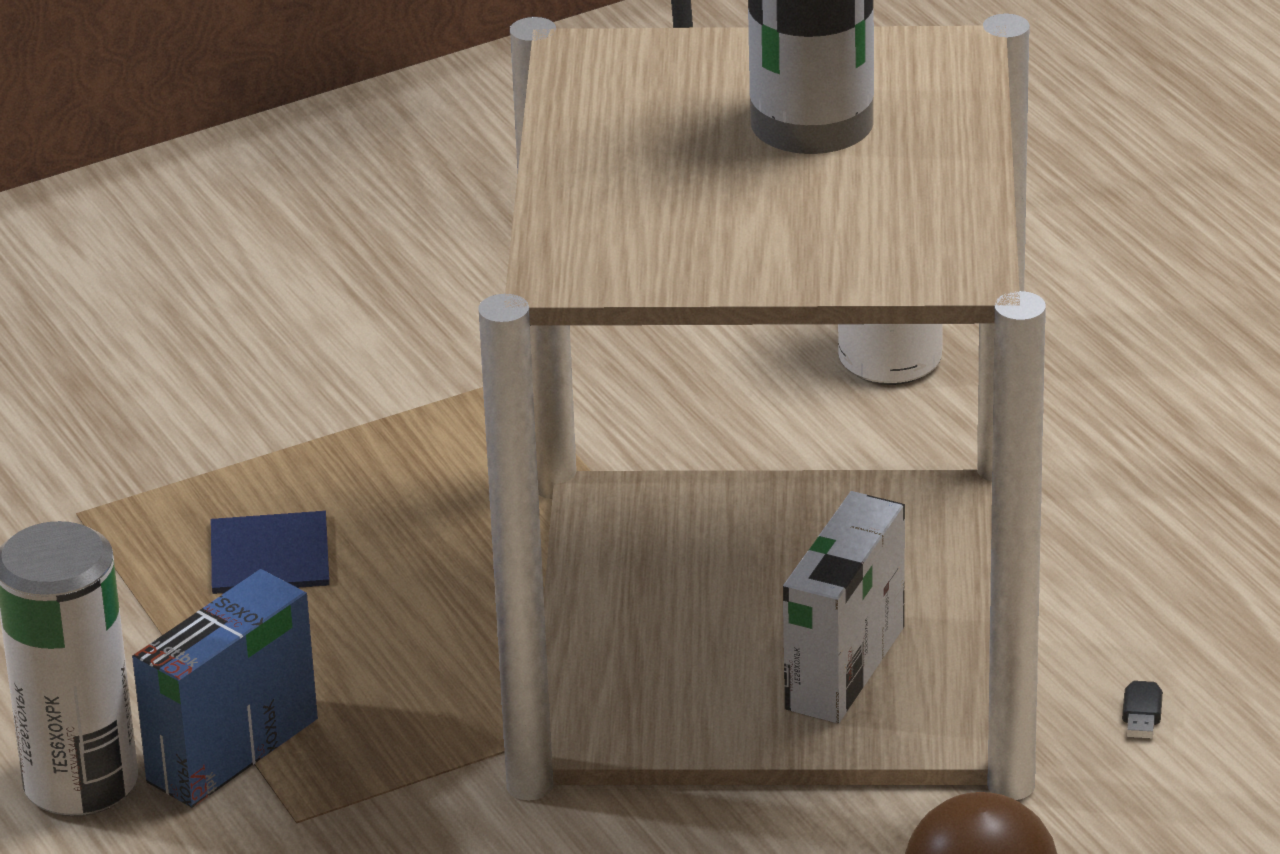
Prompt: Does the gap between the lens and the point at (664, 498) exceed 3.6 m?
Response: no

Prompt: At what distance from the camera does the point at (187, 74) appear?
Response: About 2.68 m from the camera.

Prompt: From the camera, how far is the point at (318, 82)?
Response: That's 2.72 m.

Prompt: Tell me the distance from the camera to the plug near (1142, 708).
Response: It's 2.24 m away.

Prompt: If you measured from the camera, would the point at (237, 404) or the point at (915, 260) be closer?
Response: Going with the point at (915, 260).

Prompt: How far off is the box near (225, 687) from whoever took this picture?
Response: 2.20 m, roughly.

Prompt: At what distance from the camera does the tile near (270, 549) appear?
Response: Maybe 2.37 m.

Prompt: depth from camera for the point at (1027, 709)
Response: Estimated at 2.17 m.

